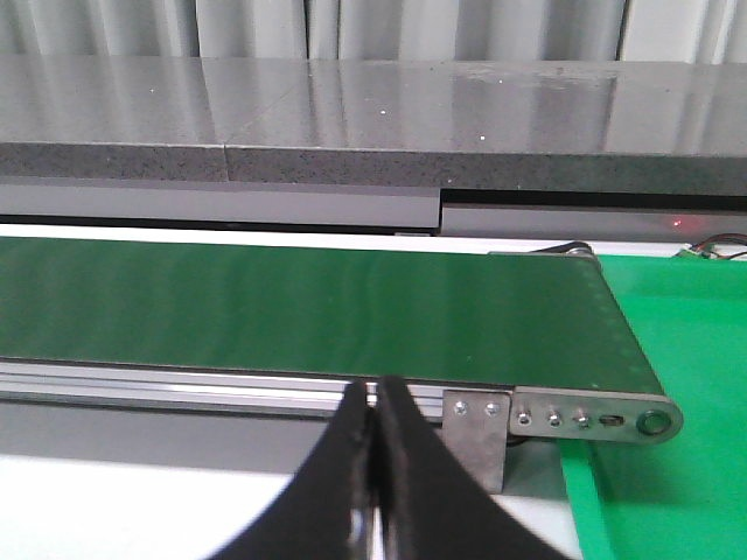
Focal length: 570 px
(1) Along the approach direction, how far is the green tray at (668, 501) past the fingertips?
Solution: 5.5 inches
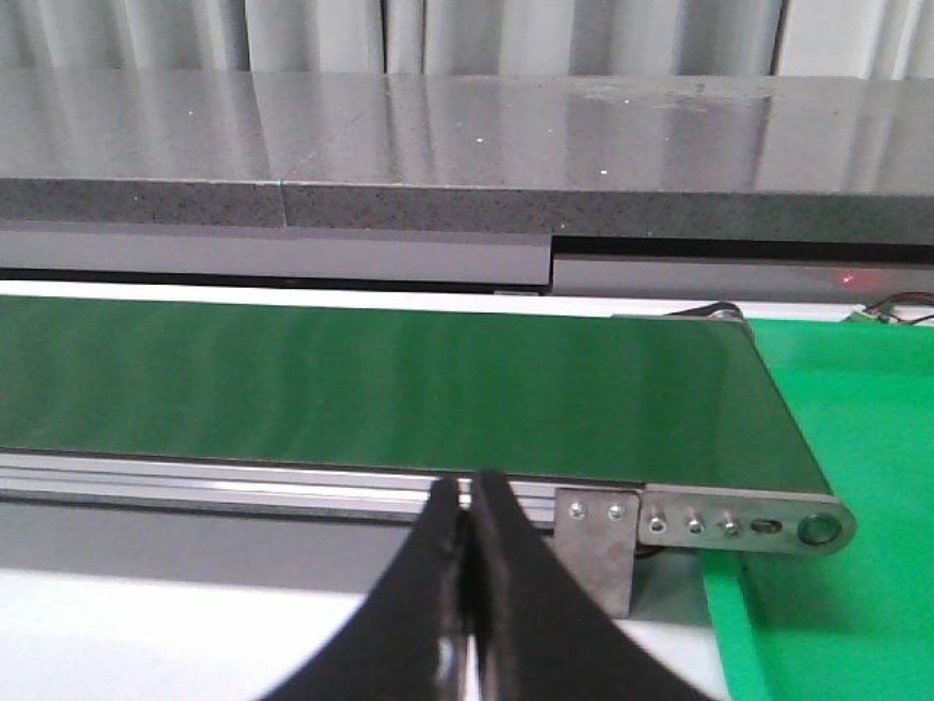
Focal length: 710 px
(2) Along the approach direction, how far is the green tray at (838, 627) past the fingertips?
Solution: 5.5 inches
